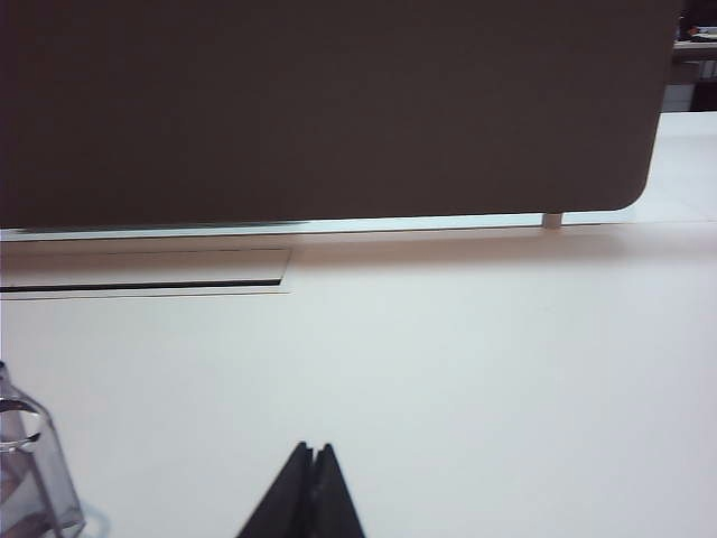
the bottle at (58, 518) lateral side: left
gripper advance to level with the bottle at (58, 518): 7.3 cm
